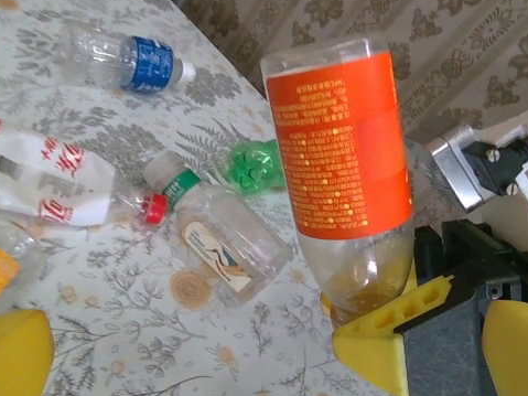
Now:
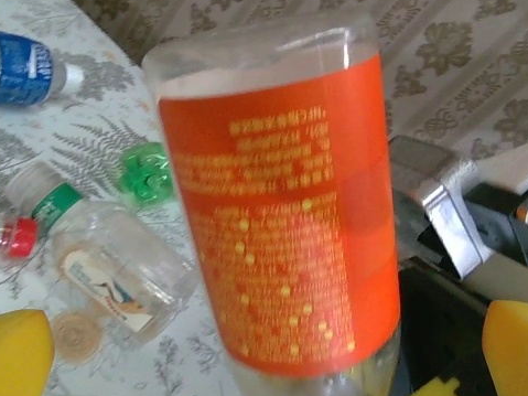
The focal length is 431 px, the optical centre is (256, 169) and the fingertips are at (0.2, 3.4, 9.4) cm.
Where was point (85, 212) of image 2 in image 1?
[203, 192]
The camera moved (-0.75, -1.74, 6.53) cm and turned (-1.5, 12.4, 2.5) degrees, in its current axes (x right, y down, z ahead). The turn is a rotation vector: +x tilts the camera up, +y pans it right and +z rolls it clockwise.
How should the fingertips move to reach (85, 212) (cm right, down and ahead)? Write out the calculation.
Same point in image 1: (203, 192)
Lens distortion: small
With the camera's turn undone = (203, 192) rotated by (1.5, -12.4, -2.5) degrees = (105, 186)
Disparity in y = 186 - 212 = -26 px
Pixels from centre = 186 - 169 = 17 px
Depth = (focal length × move down - pixels from centre × move ahead) / disparity = (431 × (-1.74) - 17 × 6.53) / (-26) = (-749.94 - 111.01) / (-26) = -860.95 / (-26) = 33.1 cm
Right of the camera = (x - centre x) × depth / focal length = (85 - 256) × 33.1 / 431 = -13.1 cm
Down from the camera = (y - centre y) × depth / focal length = (212 - 169) × 33.1 / 431 = 3.3 cm
From the fingertips = (right, down, depth) - fingertips = (-13.1, 3.3, 33.1) - (0.2, 3.4, 9.4) = (-13.3, -0.1, 23.7) cm
Between the fingers? no
